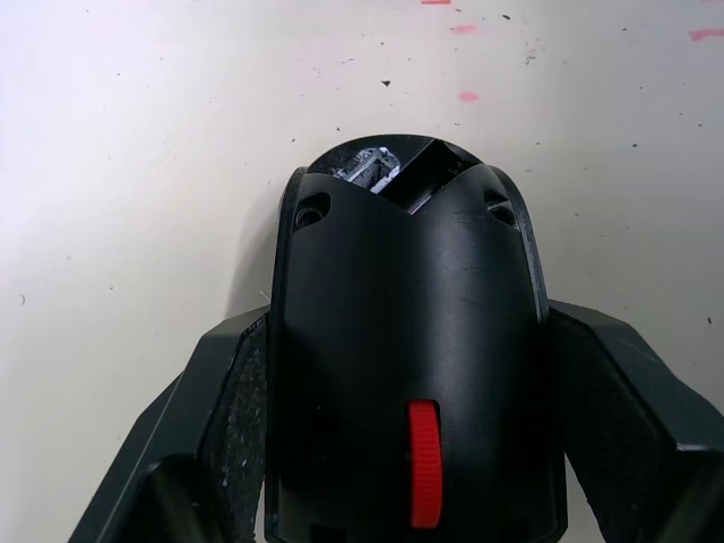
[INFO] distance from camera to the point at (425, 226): 0.09 m.
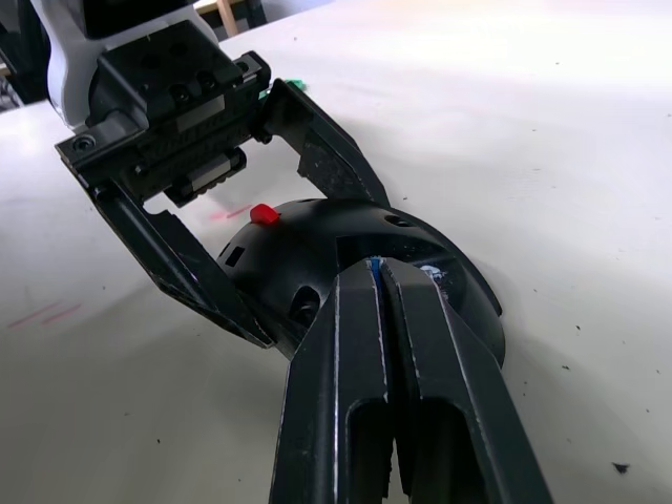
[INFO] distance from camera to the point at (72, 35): 0.13 m.
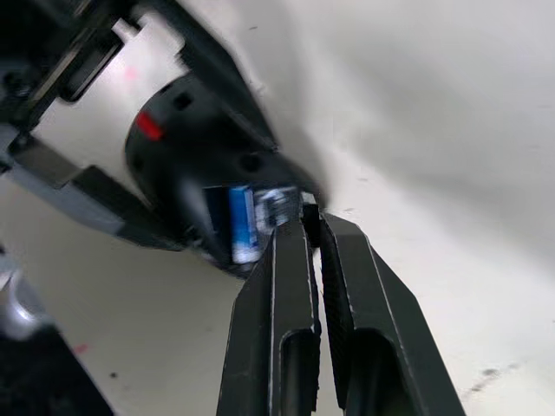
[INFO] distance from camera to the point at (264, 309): 0.06 m.
